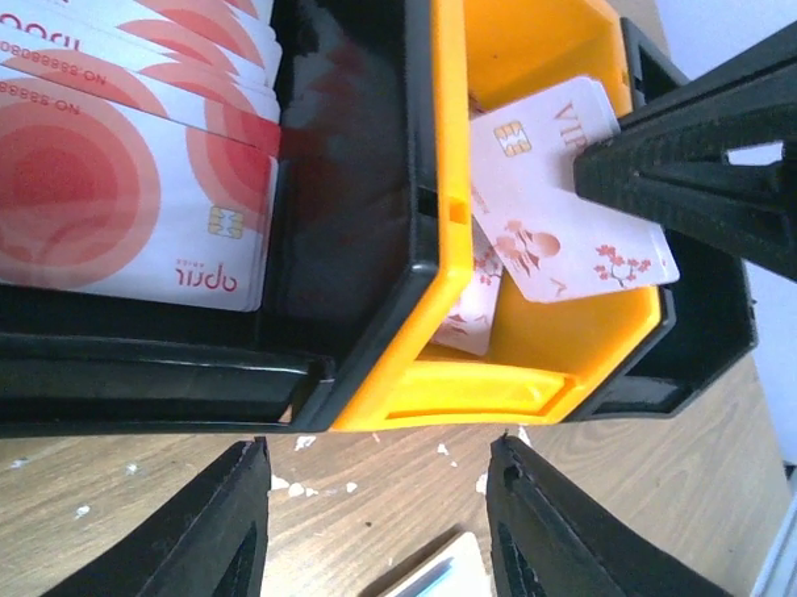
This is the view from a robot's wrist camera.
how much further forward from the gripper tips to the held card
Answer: I'd say 10.5 centimeters.
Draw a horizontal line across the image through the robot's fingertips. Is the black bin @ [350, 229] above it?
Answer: Yes.
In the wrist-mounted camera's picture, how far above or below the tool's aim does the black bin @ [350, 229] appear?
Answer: Around 2.6 centimeters up, I think.
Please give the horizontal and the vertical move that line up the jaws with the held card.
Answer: 6.1 centimeters to the right and 1.6 centimeters up should do it.
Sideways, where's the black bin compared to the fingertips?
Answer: 0.7 centimeters to the left, approximately.
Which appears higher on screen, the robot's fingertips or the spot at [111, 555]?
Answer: The robot's fingertips are higher in the image.
